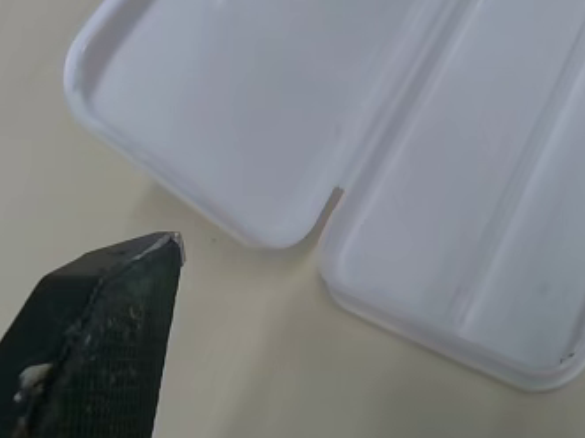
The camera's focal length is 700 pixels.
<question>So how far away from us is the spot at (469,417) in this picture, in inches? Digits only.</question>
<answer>7.8</answer>
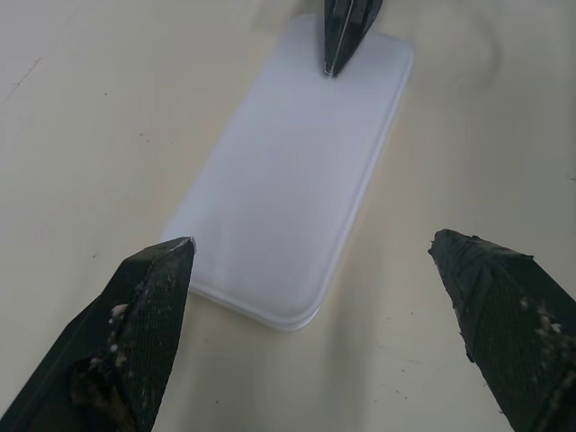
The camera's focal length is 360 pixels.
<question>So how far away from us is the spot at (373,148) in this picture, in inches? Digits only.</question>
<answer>8.5</answer>
